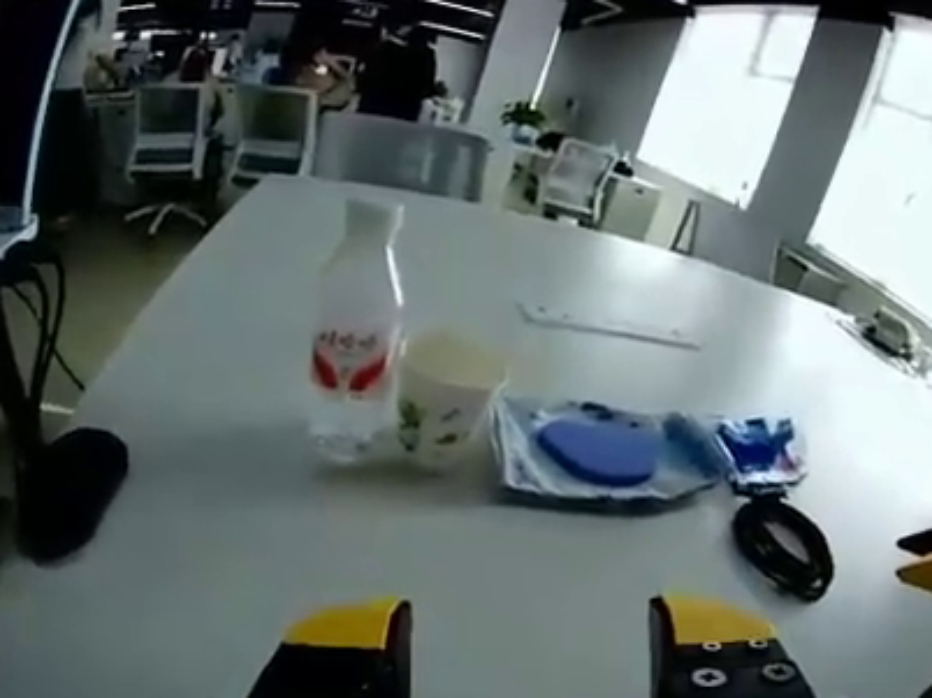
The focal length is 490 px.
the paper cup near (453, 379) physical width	6.1 cm
